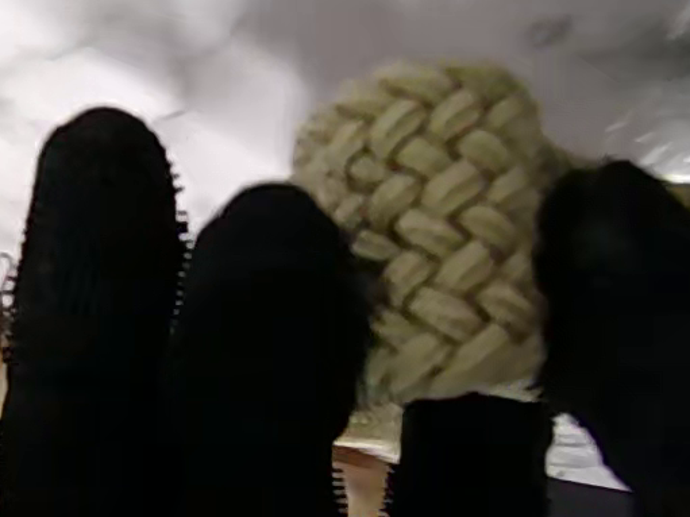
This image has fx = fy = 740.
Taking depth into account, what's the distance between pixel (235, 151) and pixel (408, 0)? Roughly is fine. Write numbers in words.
six centimetres

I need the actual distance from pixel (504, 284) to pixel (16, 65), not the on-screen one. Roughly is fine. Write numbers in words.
eleven centimetres

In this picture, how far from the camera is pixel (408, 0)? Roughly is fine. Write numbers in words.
eleven centimetres

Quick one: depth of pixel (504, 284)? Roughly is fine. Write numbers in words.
nine centimetres

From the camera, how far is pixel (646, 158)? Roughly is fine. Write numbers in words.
thirteen centimetres

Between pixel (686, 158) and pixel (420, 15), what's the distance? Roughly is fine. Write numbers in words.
five centimetres

